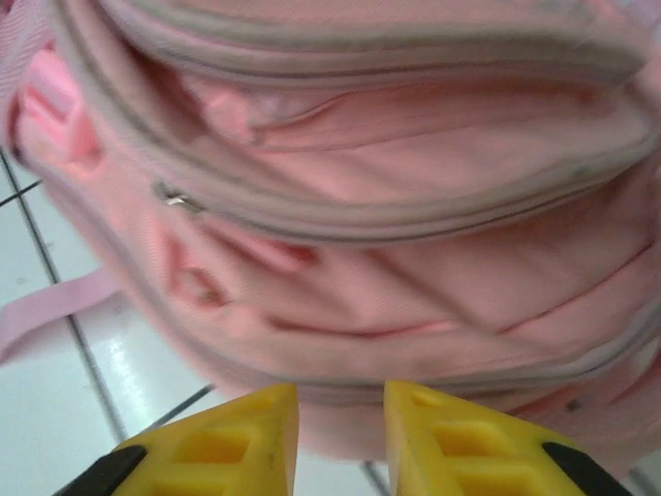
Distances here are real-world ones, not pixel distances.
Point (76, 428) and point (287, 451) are 20.4 cm apart.
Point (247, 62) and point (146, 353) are 19.2 cm apart.
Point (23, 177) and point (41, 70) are 18.0 cm apart.
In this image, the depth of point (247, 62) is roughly 9.9 cm.
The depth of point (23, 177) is 29.5 cm.
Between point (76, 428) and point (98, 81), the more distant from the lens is point (76, 428).
